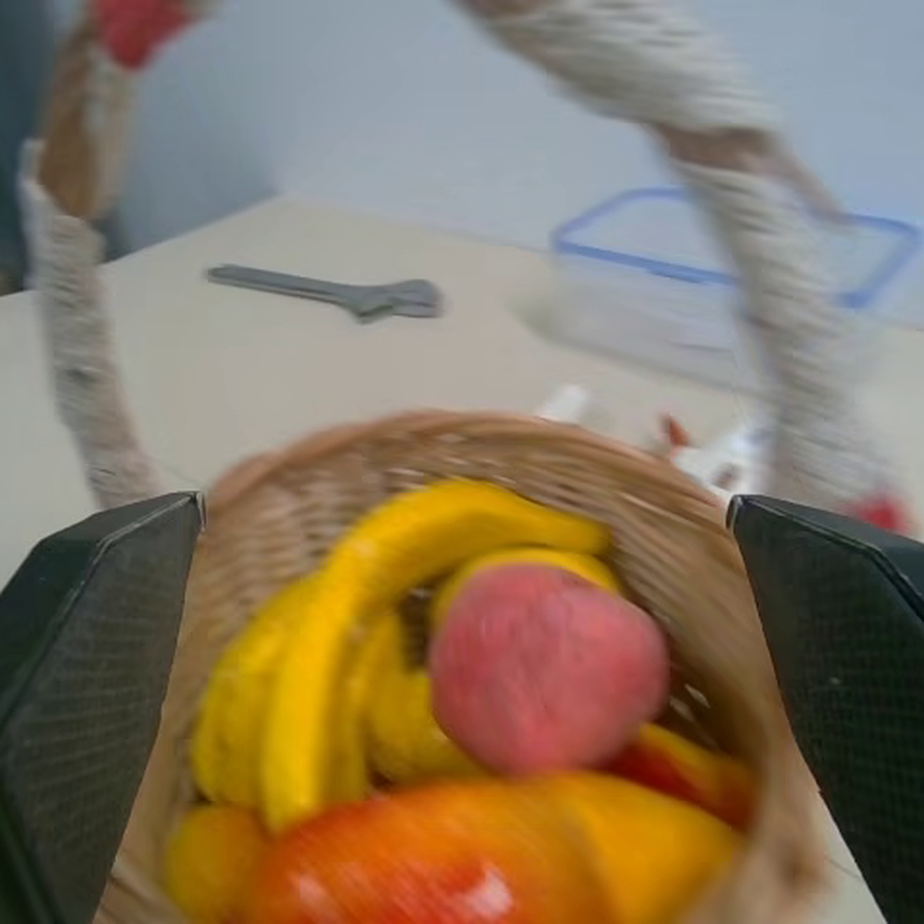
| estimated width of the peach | 2.7 inches |
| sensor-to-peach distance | 7.8 inches |
